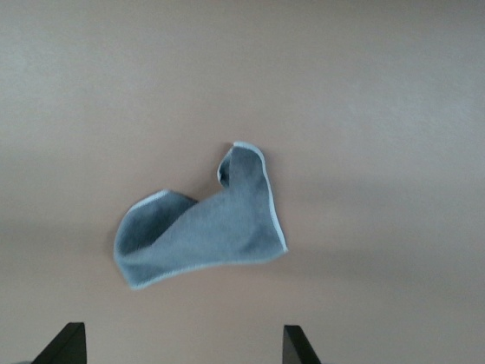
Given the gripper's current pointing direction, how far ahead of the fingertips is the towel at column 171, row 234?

about 20.4 centimetres

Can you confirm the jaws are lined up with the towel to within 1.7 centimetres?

no

